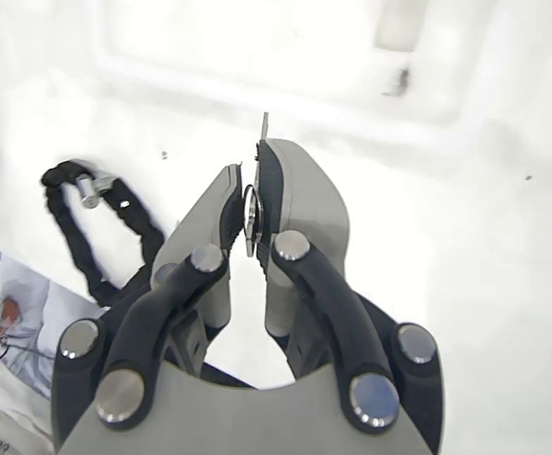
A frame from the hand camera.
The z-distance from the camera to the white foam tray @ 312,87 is 22 centimeters.
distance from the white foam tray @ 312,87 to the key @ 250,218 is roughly 14 centimeters
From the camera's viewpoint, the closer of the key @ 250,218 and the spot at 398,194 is the key @ 250,218.
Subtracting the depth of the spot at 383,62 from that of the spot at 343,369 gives -13 centimeters.
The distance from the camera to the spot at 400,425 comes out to 6 centimeters.
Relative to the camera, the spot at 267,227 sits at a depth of 11 centimeters.
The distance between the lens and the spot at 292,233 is 9 centimeters.
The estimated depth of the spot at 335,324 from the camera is 7 centimeters.
